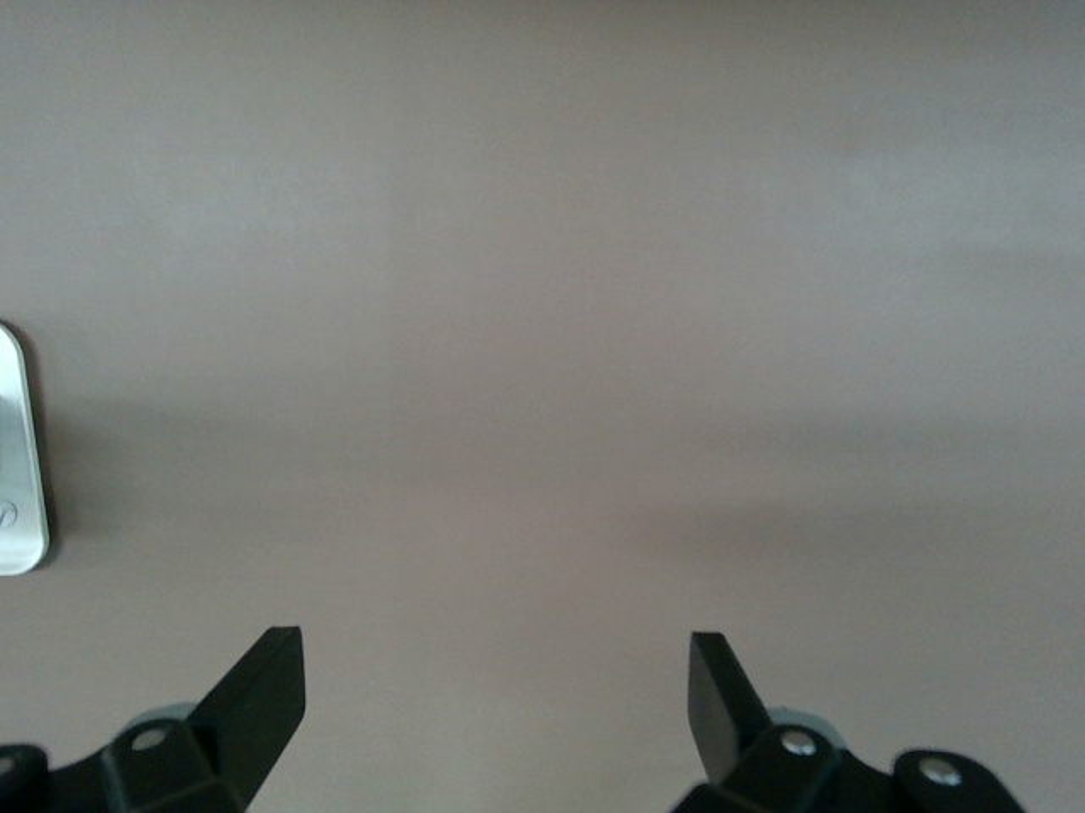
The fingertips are 37.9 centimeters off the table.
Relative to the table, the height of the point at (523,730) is 0.0 centimeters.
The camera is 52.9 centimeters above the table.
